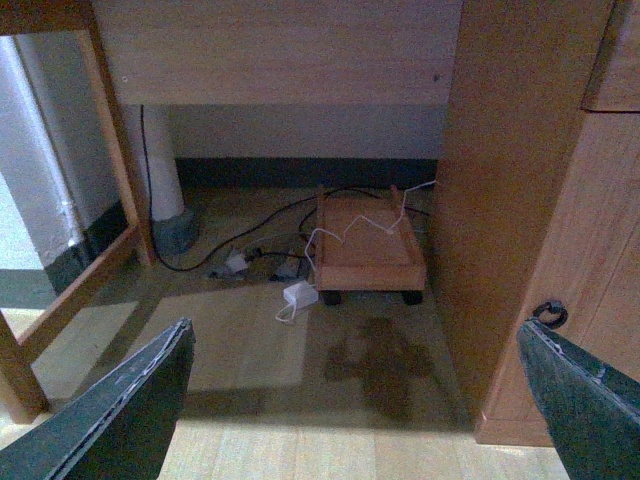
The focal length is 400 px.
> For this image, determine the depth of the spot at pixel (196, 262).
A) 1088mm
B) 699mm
A
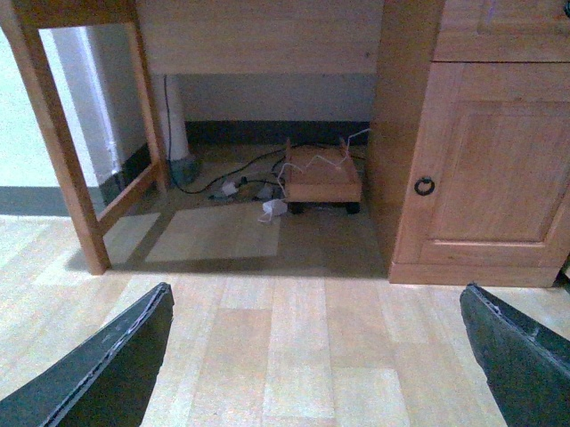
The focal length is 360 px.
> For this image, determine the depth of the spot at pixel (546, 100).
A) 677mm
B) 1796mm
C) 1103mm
A
